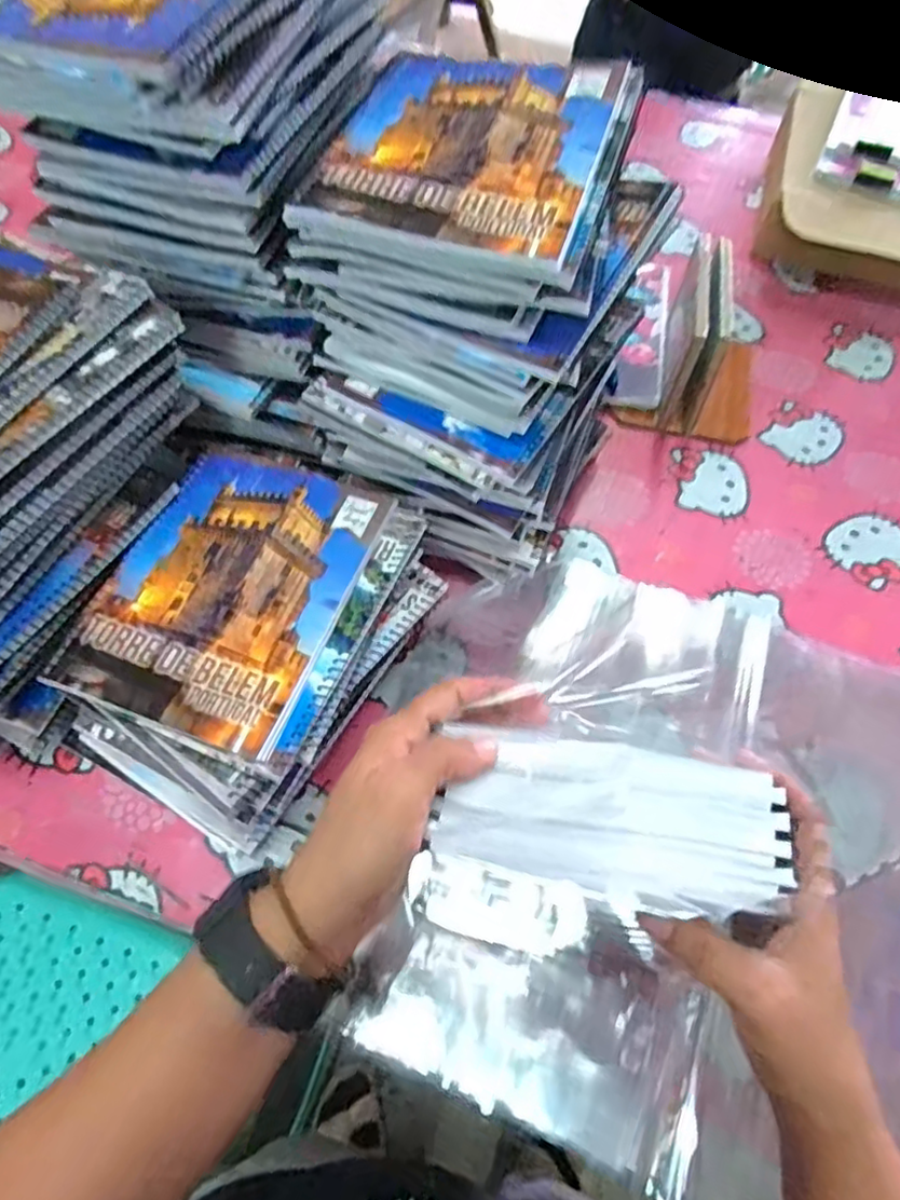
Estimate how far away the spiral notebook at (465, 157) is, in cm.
40.1
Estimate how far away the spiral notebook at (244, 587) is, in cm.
44.7
